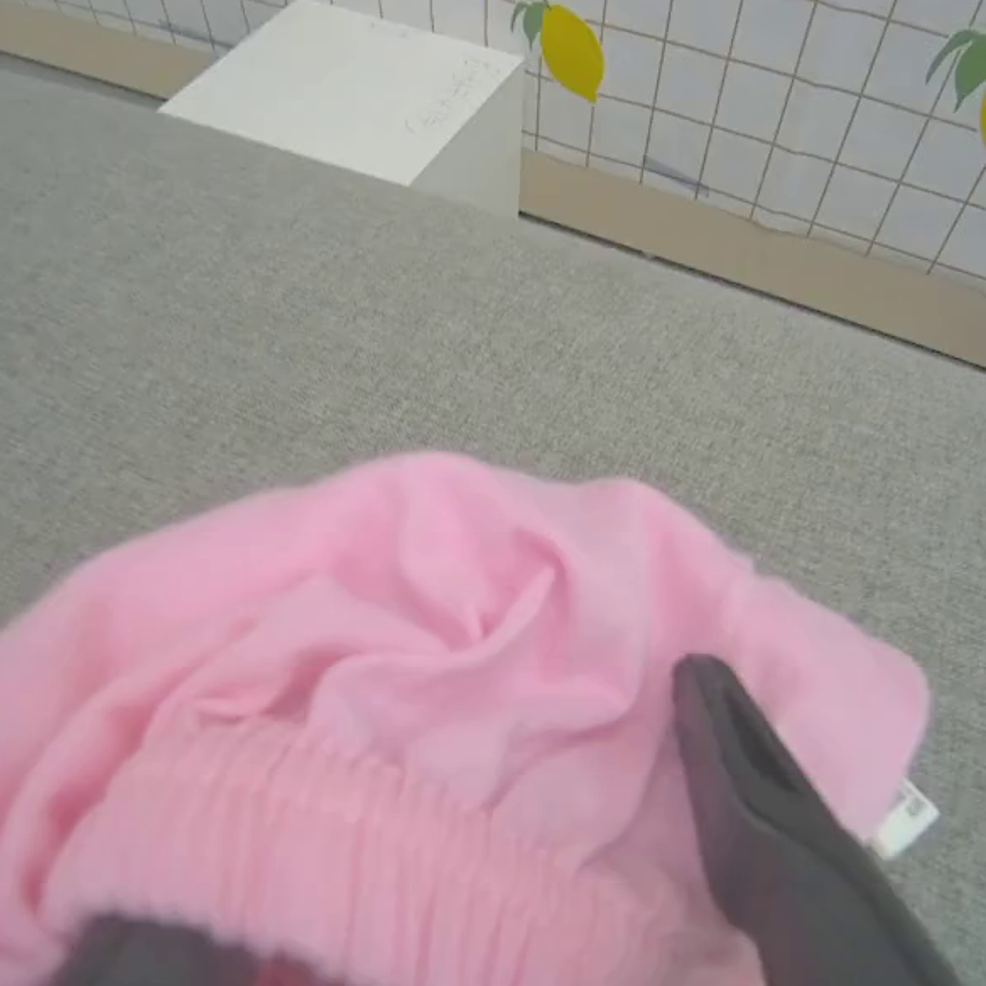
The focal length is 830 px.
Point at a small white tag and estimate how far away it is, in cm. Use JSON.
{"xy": [910, 829], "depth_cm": 13.2}
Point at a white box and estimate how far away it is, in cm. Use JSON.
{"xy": [355, 90], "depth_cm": 59.5}
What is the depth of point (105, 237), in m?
0.201
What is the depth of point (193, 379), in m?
0.176
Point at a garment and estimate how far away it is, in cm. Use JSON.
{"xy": [303, 740], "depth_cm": 8.9}
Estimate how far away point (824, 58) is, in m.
0.514
